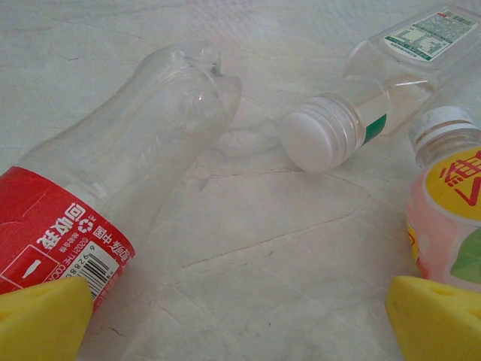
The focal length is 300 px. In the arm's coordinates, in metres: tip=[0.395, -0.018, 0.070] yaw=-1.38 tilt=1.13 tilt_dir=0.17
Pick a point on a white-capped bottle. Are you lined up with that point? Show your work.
White-capped bottle: pixel (361, 105)
Where the gripper would land if lowered straight down: (232, 330)
Gap right in the picture ~ 0.069 m
Gap up in the picture ~ 0.106 m
Picture right, in the arm's axes = (cos(yaw), sin(yaw)) = (cos(-1.38), sin(-1.38)) = (0.190, -0.982)
Picture up, in the arm's axes = (-sin(yaw), cos(yaw)) = (0.982, 0.190)
Move = gap right * picture right + gap up * picture up = 0.069 * (0.190, -0.982) + 0.106 * (0.982, 0.190) = (0.117, -0.048) m
Goal = tip + move = (0.395, -0.018) + (0.117, -0.048) = (0.512, -0.066) m
Length of the move = sqrt(0.117**2 + (-0.048)**2) = 0.126 m
Lined up (within 0.02 m)? 0.126 >= 0.02, so no
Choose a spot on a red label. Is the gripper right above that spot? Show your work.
Red label: pixel (56, 233)
Where the gripper would land if lowered straight down: (232, 330)
Gap right in the picture ~ -0.060 m
Gap up in the picture ~ 0.016 m
Picture right, in the arm's axes = (cos(yaw), sin(yaw)) = (cos(-1.38), sin(-1.38)) = (0.190, -0.982)
Picture up, in the arm's axes = (-sin(yaw), cos(yaw)) = (0.982, 0.190)
Move = gap right * picture right + gap up * picture up = -0.060 * (0.190, -0.982) + 0.016 * (0.982, 0.190) = (0.004, 0.062) m
Goal = tip + move = (0.395, -0.018) + (0.004, 0.062) = (0.399, 0.044) m
Length of the move = sqrt(0.004**2 + 0.062**2) = 0.062 m
Lined up (within 0.02 m)? 0.062 >= 0.02, so no
